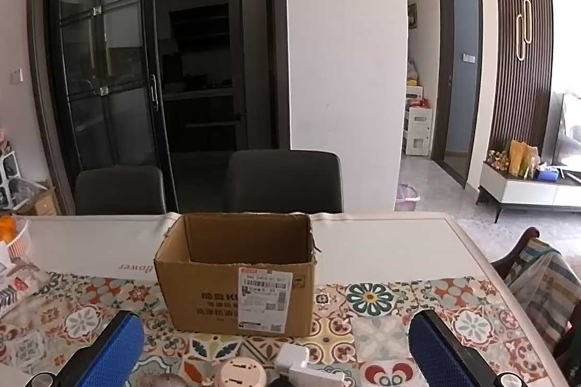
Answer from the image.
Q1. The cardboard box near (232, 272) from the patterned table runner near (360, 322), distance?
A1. 24.6 cm

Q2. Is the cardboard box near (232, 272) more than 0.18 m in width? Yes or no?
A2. yes

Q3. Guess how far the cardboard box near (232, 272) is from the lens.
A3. 44.5 cm

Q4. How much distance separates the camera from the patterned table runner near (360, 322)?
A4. 52.9 cm

